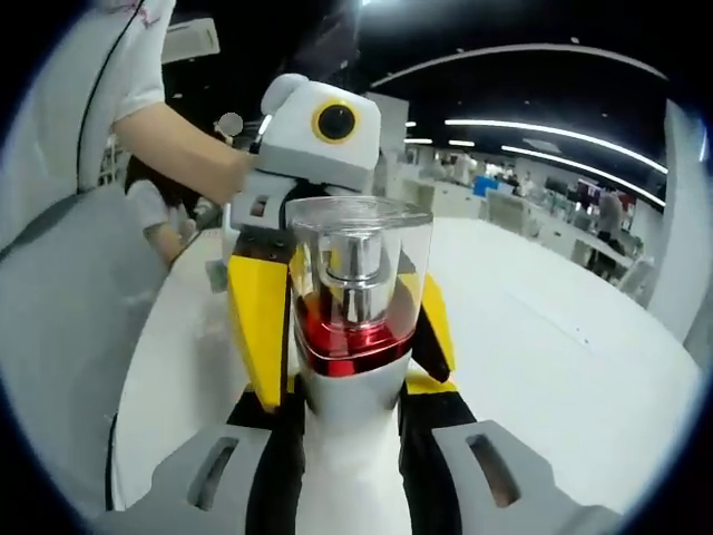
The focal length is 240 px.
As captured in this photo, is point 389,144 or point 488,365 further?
point 389,144

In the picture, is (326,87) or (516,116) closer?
(326,87)

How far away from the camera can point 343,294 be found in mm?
62

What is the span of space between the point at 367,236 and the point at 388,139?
486.6cm

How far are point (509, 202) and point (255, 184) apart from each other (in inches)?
78.51

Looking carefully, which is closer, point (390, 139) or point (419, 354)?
point (419, 354)

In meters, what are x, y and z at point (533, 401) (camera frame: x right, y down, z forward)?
(0.188, 0.139, 0.162)

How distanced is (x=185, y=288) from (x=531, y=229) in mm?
2355

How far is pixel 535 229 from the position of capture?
5.585ft

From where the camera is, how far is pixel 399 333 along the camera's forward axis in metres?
0.07

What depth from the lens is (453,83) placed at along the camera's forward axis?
9.229ft

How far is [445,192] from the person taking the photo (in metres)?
2.68

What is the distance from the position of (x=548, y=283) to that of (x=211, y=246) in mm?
798

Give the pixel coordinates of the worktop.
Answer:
(557, 334)

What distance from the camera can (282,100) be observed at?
12.1 centimetres

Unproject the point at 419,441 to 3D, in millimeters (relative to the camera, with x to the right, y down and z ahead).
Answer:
(20, 53, 56)

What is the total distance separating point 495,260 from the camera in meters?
0.53

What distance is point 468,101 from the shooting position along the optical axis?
10.941 ft
